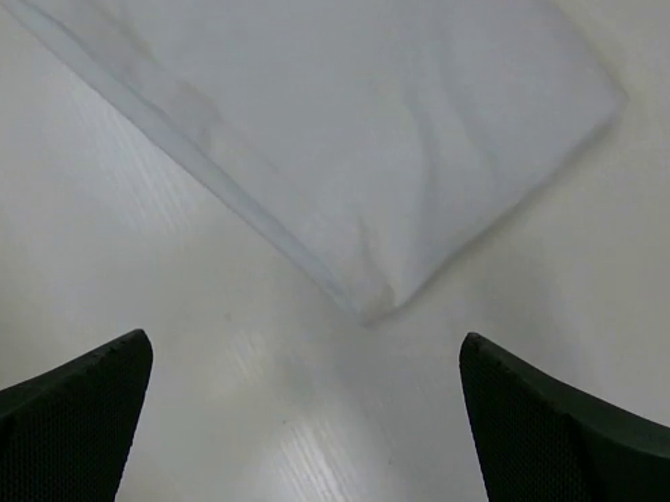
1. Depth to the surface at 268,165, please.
30.0 cm
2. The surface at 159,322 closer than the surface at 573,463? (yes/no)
no
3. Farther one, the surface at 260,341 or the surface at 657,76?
the surface at 260,341
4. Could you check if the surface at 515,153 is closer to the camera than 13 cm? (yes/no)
no
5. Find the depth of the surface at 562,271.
29.4 cm
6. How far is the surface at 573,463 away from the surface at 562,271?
23.3 cm
